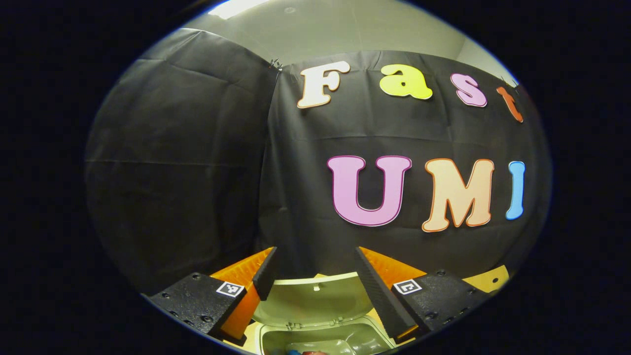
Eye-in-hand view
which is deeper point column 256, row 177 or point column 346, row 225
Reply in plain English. Point column 256, row 177 sits farther back.
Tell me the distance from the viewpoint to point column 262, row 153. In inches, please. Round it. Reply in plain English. 27in from the camera.
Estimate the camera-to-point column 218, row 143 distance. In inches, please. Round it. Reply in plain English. About 18in from the camera.
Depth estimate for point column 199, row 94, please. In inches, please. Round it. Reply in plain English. About 13in from the camera.
